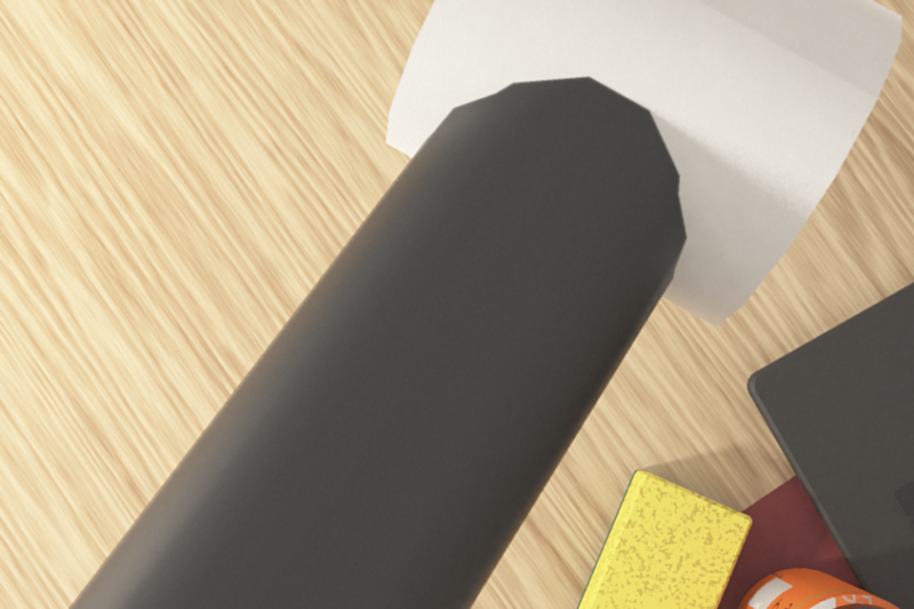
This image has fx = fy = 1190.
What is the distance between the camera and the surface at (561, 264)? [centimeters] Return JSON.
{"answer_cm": 23.1}
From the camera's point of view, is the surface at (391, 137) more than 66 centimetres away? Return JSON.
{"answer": false}
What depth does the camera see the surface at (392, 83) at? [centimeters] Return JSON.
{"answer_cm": 71.6}
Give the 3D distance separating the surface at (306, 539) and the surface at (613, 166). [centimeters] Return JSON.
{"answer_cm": 9.6}
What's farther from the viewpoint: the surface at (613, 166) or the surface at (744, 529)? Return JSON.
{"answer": "surface at (744, 529)"}
